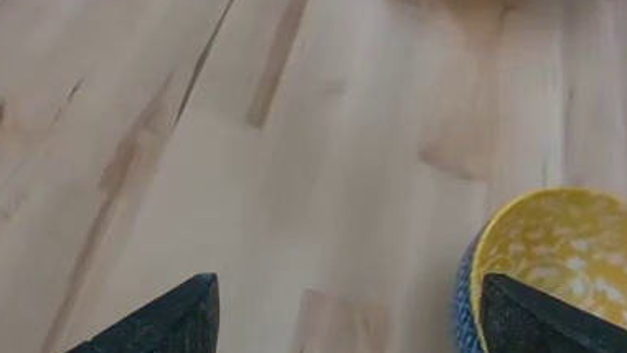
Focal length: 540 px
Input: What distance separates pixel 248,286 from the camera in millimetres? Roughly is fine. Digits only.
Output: 247
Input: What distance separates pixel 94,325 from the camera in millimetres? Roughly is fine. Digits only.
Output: 224
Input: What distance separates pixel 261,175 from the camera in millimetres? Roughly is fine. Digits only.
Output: 279
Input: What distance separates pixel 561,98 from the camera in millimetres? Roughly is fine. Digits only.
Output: 357
